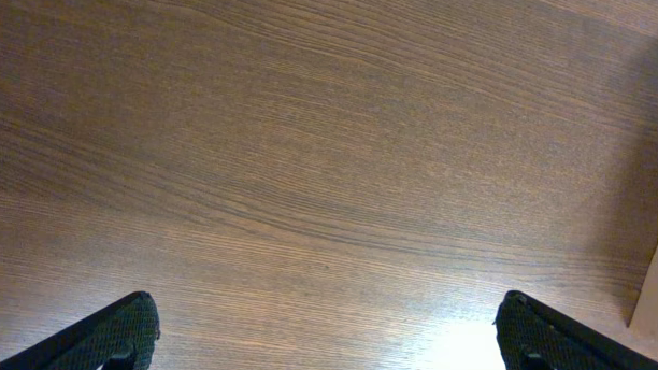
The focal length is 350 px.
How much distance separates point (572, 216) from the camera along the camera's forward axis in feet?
1.178

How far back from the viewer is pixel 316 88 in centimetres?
30.9

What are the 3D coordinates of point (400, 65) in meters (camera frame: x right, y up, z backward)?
(0.066, 0.110, -0.319)

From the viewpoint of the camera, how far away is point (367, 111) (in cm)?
31.7

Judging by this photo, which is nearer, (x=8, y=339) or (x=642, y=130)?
(x=8, y=339)

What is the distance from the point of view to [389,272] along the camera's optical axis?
0.333 meters

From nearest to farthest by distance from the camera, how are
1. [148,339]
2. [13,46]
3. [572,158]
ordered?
[148,339]
[13,46]
[572,158]

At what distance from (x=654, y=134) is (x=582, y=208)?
0.114m

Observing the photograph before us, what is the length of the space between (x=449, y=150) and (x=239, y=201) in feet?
0.662

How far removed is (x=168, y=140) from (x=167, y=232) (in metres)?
0.079

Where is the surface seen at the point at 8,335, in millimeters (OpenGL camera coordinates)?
(-264, -123, -286)

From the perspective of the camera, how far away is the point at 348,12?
0.309m

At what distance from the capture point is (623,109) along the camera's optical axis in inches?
14.12

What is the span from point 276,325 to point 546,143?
0.318 metres

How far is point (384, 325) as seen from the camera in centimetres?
33.6

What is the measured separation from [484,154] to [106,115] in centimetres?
33.9

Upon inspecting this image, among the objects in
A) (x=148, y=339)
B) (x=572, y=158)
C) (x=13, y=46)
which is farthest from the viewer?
(x=572, y=158)

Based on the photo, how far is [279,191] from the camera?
31.1 cm

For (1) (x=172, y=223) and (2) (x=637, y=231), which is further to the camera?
(2) (x=637, y=231)

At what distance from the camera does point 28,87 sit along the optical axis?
10.83 inches

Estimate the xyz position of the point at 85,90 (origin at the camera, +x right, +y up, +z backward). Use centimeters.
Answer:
(-19.7, 7.6, -28.1)

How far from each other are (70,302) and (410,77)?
0.354 meters

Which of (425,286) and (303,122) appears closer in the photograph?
(303,122)
